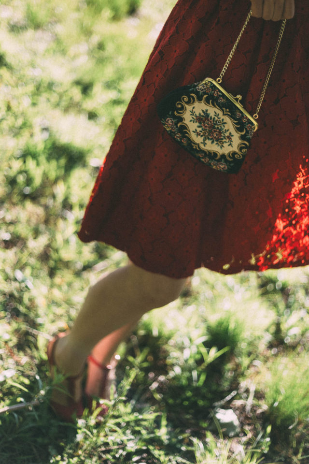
The length of the tapestry handbag at column 212, row 117 is what? Reply in plain English.

1 ft, roughly.

Compute the depth of the gold chain strap at column 270, row 65 in camera coordinates. Reply in plain English.

That's 4 ft.

Who's farther from the camera here, the red strappy sandal at column 71, row 387 or the tapestry handbag at column 212, row 117? Reply in plain English.

The red strappy sandal is further away.

Would the red strappy sandal at column 71, row 387 go between two walls 0.2 ft apart? Answer yes or no.

no

For the tapestry handbag at column 212, row 117, is its width over 0.27 ft? Answer yes or no.

yes

